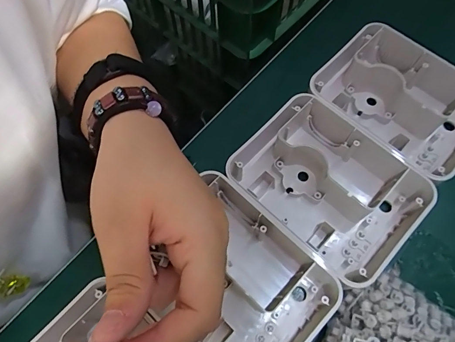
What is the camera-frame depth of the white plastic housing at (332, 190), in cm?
26.1
